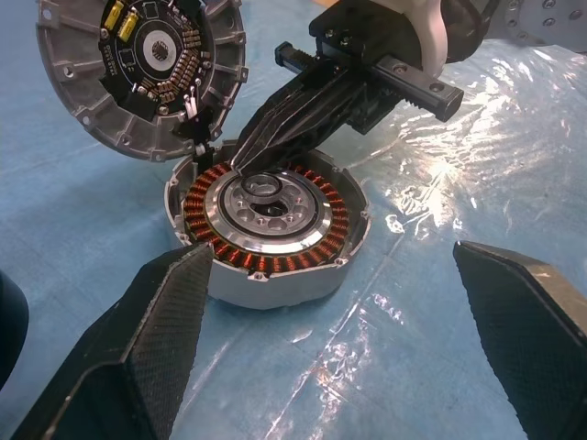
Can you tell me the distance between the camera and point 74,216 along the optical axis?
0.174m

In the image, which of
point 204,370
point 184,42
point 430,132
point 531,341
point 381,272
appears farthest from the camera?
point 430,132

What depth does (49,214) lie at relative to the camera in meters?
0.171

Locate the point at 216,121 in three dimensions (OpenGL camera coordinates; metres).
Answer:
(-0.038, 0.051, -0.180)

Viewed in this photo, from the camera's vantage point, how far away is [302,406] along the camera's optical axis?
0.132 meters

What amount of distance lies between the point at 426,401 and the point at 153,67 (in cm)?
17.8

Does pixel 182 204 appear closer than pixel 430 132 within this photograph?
Yes

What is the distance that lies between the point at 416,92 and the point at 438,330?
0.358 feet

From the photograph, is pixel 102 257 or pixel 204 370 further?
pixel 102 257

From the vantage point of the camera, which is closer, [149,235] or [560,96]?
[149,235]

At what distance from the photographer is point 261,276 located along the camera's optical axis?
13.6 cm

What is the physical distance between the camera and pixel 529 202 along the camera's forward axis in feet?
0.865

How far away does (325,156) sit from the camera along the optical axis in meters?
0.192

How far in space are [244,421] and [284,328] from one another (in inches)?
1.59

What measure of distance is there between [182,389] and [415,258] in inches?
5.93

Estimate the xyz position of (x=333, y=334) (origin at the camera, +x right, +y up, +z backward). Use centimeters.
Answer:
(1.8, -4.8, -15.6)

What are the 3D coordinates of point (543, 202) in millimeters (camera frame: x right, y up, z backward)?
(189, 16, -267)

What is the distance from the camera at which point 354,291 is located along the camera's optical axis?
175 mm

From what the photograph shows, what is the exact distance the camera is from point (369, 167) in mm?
254

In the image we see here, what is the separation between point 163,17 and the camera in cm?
14.8

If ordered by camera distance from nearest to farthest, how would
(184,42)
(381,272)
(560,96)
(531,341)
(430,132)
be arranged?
(531,341)
(184,42)
(381,272)
(430,132)
(560,96)

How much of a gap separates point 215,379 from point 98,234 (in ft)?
0.298
